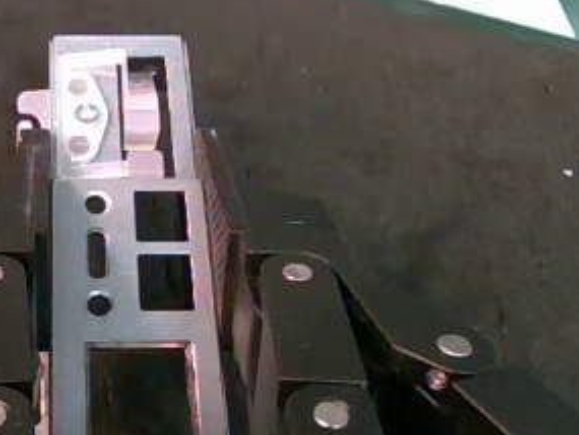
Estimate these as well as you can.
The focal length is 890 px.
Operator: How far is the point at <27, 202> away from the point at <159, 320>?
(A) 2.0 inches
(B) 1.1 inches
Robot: B
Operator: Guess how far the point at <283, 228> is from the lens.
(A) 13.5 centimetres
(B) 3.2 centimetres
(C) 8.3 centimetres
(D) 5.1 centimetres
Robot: A
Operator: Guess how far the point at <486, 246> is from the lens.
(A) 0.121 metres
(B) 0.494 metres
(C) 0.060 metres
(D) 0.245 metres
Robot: D
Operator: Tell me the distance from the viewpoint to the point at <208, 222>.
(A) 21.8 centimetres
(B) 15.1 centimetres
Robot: B
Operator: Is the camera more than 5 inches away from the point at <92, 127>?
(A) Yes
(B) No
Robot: A
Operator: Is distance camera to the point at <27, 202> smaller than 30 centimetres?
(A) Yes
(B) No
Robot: A
